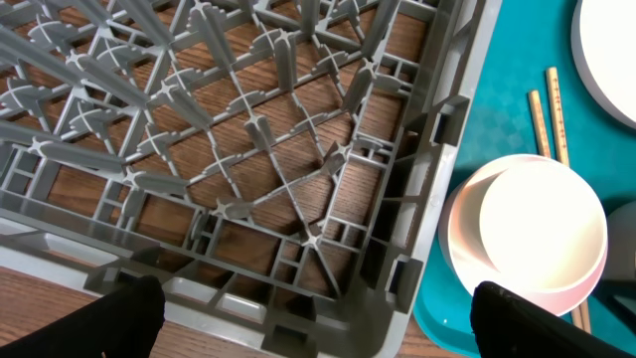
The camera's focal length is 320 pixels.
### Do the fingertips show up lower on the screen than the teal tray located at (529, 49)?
yes

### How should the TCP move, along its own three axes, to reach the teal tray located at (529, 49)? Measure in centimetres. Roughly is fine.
19 cm right, 5 cm up, 24 cm forward

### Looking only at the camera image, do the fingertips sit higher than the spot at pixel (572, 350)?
yes

